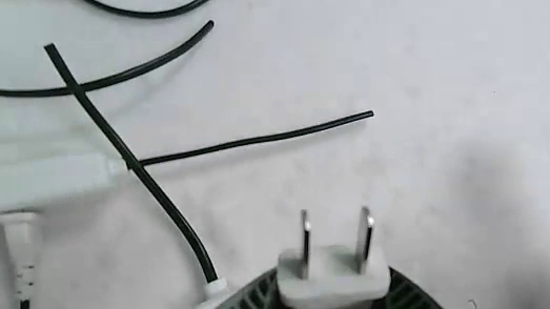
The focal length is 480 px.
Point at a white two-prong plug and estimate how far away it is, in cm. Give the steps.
Position in the image: (334, 281)
Edge pixels: (284, 303), (389, 270)
Span in pixels = √((389 - 284)² + (303 - 270)²) = 110 px
Real span ≈ 2.7 cm
Depth = focal length · real span / span in pixels = 480 · 2.7 / 110 = 11.8 cm
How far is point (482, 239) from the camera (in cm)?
27.4
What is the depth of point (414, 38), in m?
0.289
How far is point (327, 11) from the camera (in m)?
0.282
